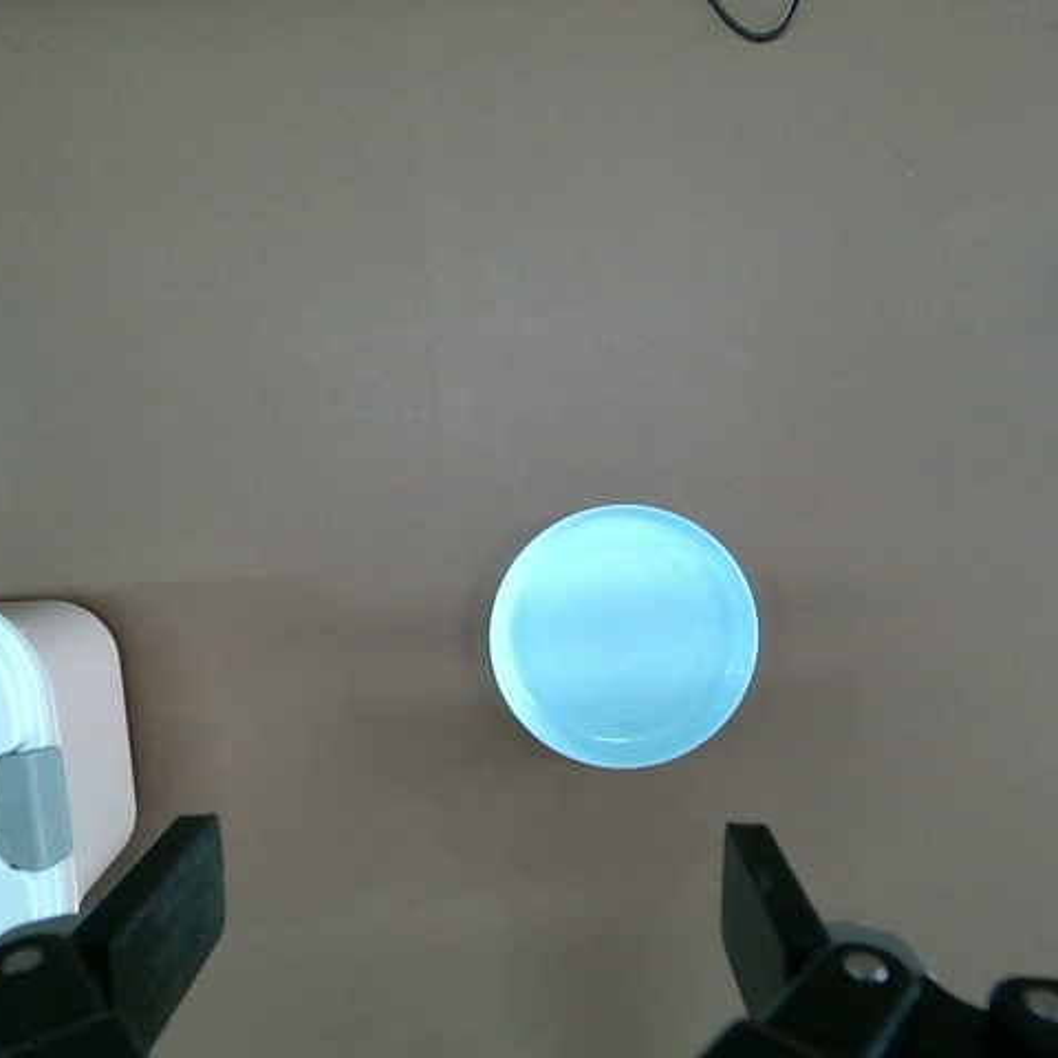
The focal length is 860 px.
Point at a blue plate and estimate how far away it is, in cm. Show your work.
Location: (622, 638)
Edges: (490, 637), (757, 637)
Apparent span = 757 - 490 = 267 px
True span ≈ 18.3 cm
Depth = focal length × true span / apparent span = 860 × 18.3 / 267 = 58.9 cm
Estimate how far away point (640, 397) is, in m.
0.588
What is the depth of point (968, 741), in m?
0.608
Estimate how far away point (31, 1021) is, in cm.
9.5
